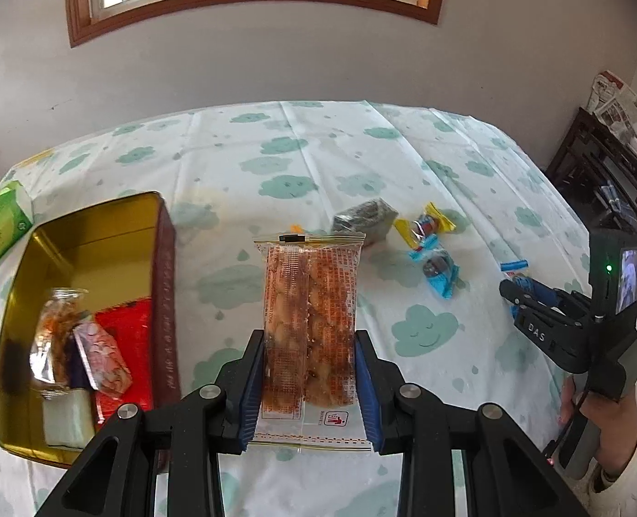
Relative to the camera, pixel <475, 337> is deeper than pixel <262, 492> by 3 in.
Measured from the camera, pixel <110, 276> is 9 in away.
In this image, the depth of pixel <163, 253> is roughly 8 in.
Measured from the camera, pixel <347, 489> is 6 in away.
Measured from the camera, pixel <283, 140> is 15 in away.
The distance of pixel <294, 306> from pixel <475, 337> is about 8 in.
